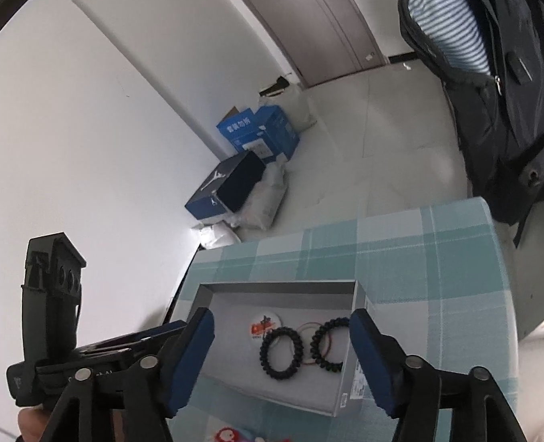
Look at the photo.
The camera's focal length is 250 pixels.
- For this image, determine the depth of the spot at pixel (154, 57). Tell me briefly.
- About 1.038 metres.
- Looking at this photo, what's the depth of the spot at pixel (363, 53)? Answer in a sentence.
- It's roughly 1.721 metres from the lens.
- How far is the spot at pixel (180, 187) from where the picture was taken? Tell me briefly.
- About 1.144 metres from the camera.
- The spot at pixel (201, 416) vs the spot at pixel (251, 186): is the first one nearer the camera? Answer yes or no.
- yes
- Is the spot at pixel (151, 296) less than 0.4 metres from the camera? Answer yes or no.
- no
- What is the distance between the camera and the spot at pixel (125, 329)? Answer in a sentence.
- The camera is 0.841 metres from the spot at pixel (125, 329).
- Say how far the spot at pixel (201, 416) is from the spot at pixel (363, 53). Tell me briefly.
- approx 2.459 metres
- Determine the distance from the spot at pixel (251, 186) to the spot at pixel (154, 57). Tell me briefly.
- Just about 0.958 metres.
